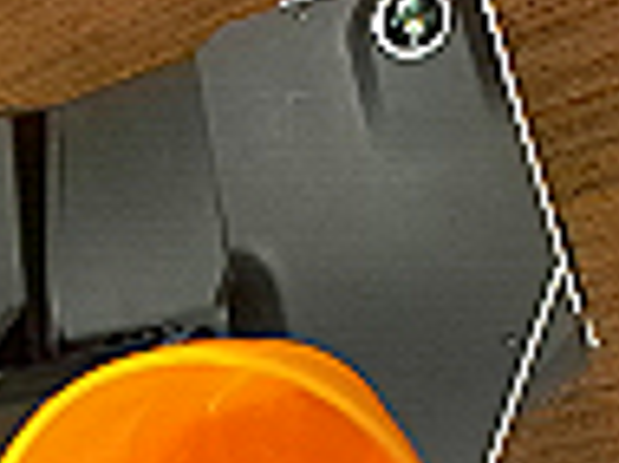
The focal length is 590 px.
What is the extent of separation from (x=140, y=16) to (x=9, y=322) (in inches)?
15.65

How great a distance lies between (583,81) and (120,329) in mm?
450

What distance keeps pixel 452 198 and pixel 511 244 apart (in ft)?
0.17

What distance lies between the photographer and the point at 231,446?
0.510 feet

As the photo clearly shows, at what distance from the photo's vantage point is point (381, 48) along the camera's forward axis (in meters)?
0.44

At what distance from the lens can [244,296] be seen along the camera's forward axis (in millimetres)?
439

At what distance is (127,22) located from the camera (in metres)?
0.72

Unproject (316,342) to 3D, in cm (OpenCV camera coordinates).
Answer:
(0.5, 7.9, 41.7)

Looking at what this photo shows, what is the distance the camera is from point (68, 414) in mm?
110

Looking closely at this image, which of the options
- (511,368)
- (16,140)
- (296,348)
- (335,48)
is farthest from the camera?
(16,140)

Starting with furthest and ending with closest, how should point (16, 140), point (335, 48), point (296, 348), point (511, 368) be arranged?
point (16, 140)
point (335, 48)
point (511, 368)
point (296, 348)

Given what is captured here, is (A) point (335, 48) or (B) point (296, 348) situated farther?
(A) point (335, 48)

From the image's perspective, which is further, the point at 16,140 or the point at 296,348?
the point at 16,140

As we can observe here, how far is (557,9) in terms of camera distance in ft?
1.69

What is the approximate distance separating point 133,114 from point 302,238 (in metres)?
0.23

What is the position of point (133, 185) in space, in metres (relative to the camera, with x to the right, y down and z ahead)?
(-0.158, -0.041, 0.533)

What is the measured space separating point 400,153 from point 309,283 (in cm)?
11.5

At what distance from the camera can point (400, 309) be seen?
1.327 feet

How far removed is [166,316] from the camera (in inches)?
19.23

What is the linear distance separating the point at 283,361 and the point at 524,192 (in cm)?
32.0

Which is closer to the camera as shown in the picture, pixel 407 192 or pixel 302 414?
pixel 302 414

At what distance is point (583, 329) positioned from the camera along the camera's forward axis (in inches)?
15.33

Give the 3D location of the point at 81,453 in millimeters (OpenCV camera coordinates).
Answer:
(-46, 45, 118)
